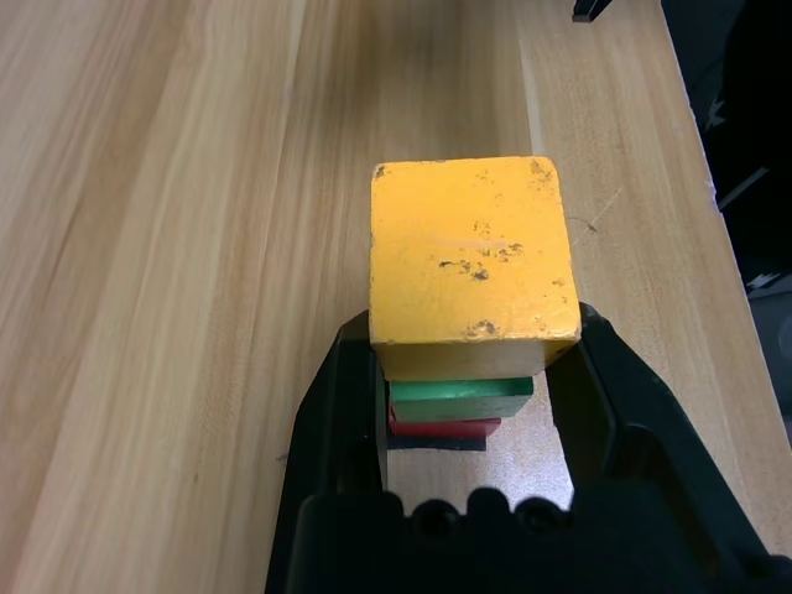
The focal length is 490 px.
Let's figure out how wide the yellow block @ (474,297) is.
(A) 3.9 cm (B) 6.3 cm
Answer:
A
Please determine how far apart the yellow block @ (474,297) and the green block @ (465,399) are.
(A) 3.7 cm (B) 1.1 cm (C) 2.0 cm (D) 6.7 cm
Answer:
A
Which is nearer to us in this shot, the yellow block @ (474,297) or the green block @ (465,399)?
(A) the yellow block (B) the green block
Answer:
A
